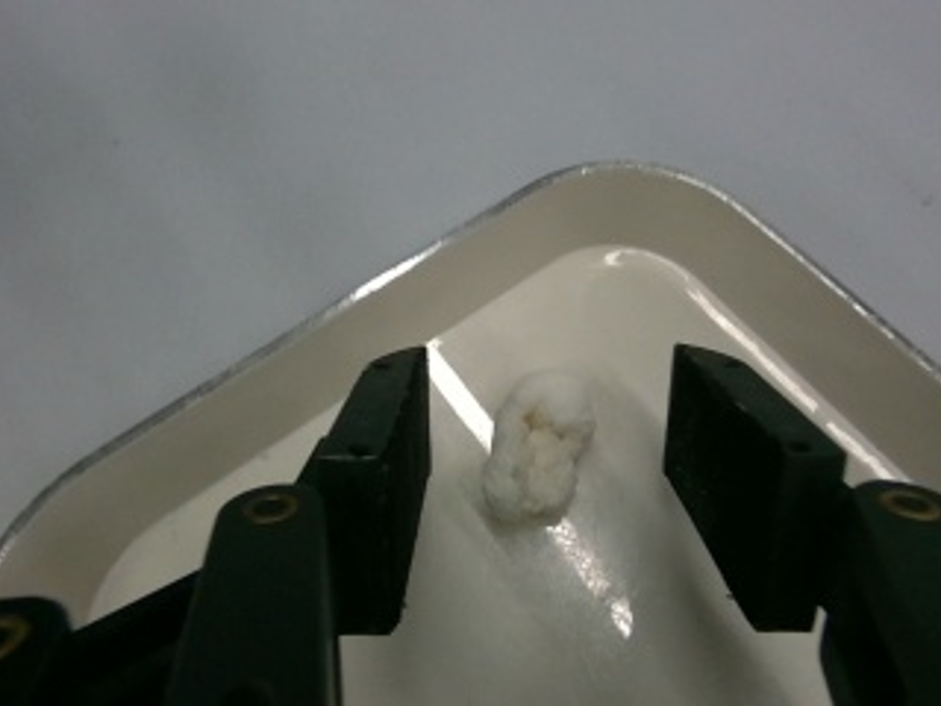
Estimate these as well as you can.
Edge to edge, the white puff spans 1.4 cm.
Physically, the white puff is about 2.6 cm in length.
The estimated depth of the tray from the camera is 10.5 cm.
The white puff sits 10.9 cm from the camera.
